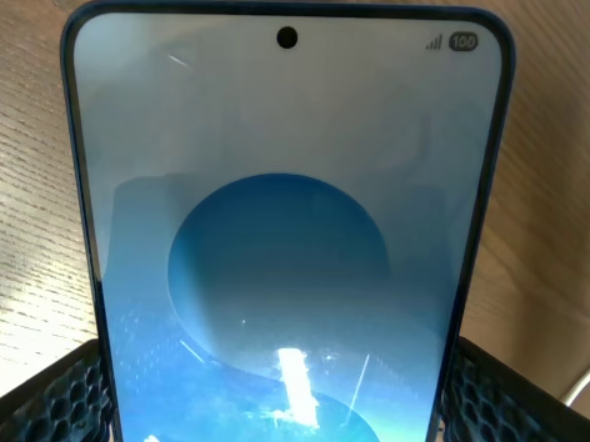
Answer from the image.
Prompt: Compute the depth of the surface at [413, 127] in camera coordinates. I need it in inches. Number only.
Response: 2.8

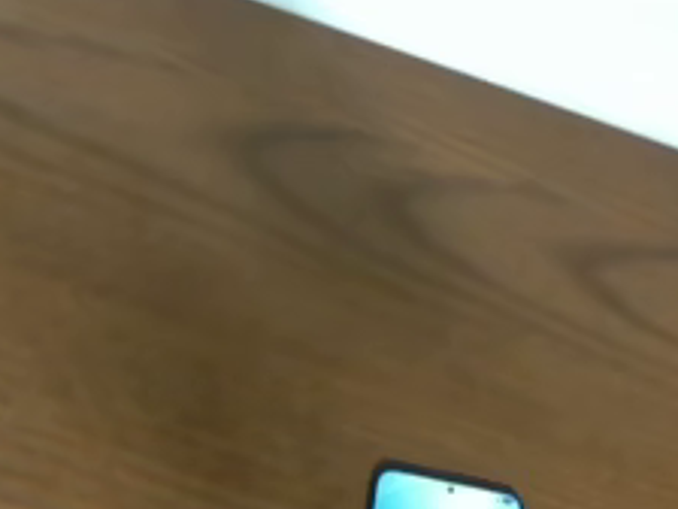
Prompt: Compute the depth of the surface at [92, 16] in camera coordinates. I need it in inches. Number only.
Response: 22.0

